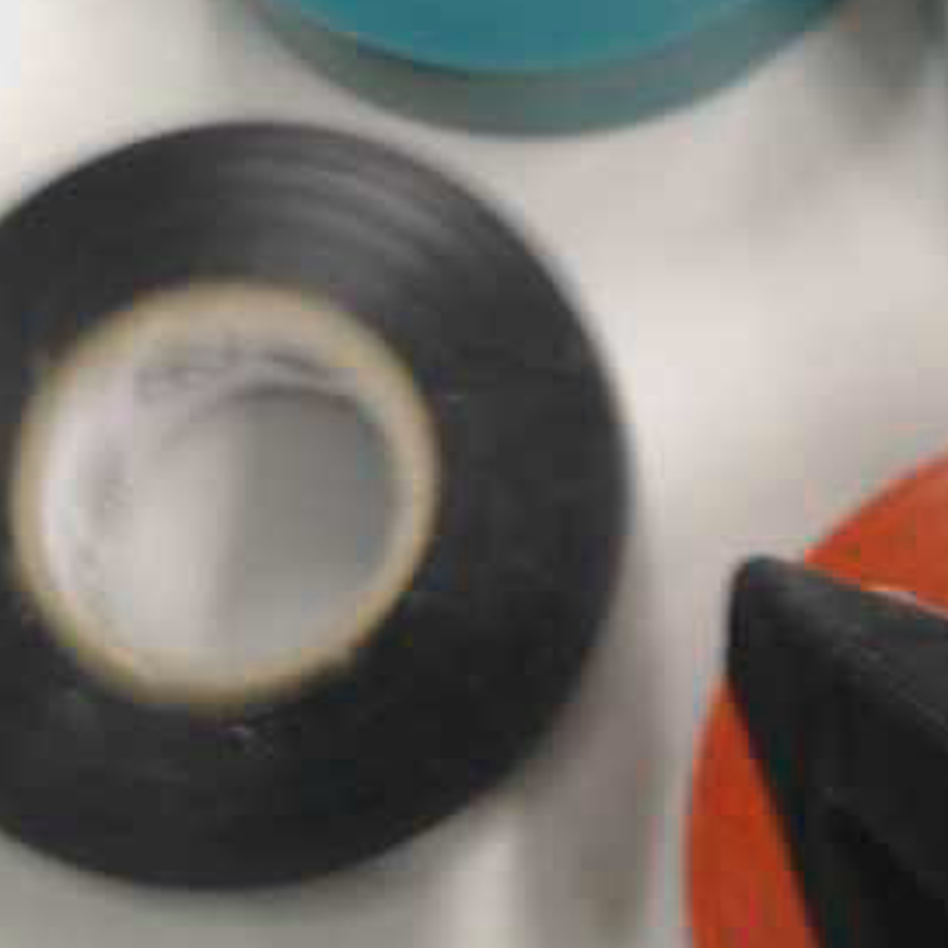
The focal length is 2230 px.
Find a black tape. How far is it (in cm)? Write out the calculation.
Position in the image: (295, 781)
Edges: (97, 163), (388, 845)
Apparent size = √((388 - 97)² + (845 - 163)²) = 741 px
Actual size ≈ 6.2 cm
Depth = focal length × actual size / apparent size = 2230 × 6.2 / 741 = 18.7 cm
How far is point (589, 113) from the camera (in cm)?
19.8
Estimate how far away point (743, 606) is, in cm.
15.9
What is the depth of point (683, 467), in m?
0.20
